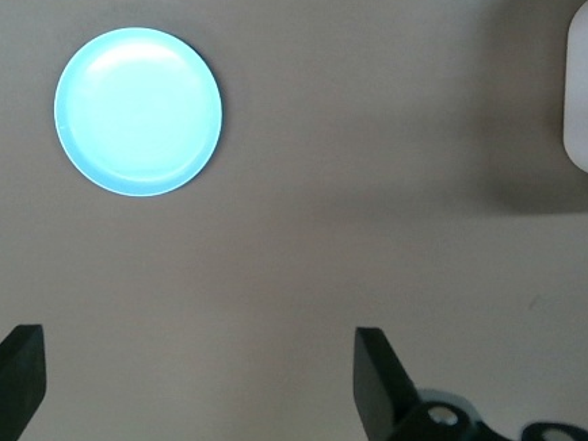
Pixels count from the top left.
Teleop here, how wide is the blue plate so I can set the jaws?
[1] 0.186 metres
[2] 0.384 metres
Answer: [1] 0.186 metres
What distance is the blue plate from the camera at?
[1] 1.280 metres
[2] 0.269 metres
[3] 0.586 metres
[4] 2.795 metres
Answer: [3] 0.586 metres
